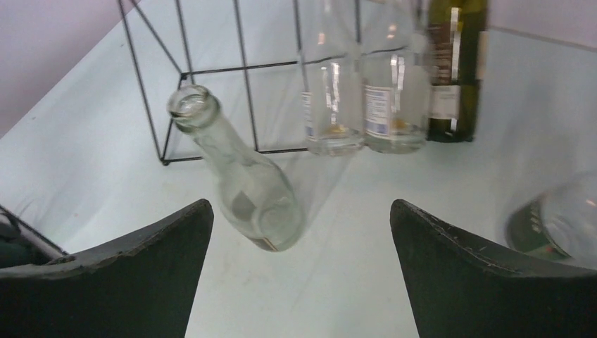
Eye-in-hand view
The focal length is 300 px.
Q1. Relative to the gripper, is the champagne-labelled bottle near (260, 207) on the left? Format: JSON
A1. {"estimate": true}

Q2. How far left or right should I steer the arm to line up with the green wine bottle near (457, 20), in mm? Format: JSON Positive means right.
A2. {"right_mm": 198}

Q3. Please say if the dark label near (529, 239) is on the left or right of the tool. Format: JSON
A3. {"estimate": "right"}

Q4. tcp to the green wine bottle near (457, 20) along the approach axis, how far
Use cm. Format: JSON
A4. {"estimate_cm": 30.5}

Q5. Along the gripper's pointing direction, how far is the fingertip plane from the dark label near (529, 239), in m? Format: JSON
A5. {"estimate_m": 0.069}

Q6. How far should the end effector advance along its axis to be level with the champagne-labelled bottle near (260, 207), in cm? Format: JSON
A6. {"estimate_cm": 8.1}

